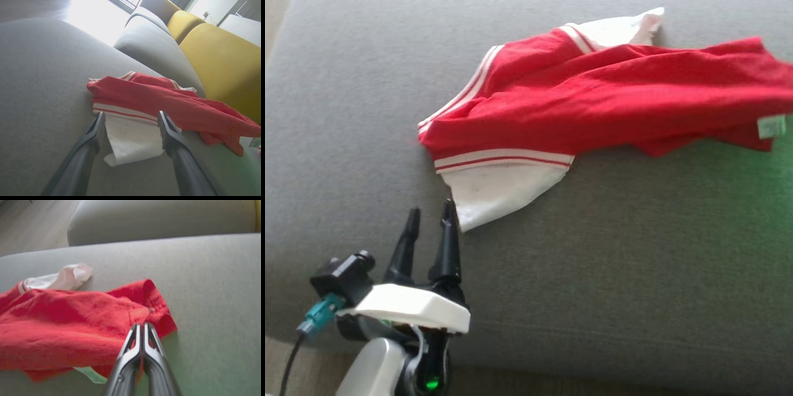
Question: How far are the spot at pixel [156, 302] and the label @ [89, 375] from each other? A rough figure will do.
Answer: 111 millimetres

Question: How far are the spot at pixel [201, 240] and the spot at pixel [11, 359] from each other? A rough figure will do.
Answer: 311 millimetres

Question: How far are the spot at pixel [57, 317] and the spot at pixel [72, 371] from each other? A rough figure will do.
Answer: 73 millimetres

